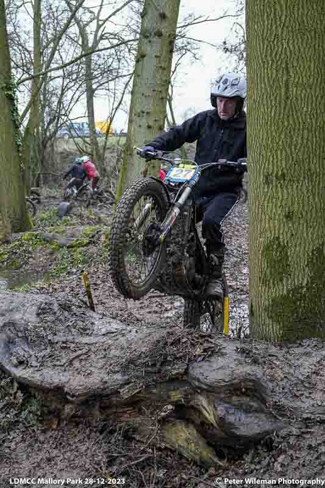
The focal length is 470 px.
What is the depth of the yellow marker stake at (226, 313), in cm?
436.7
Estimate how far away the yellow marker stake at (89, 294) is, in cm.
419.5
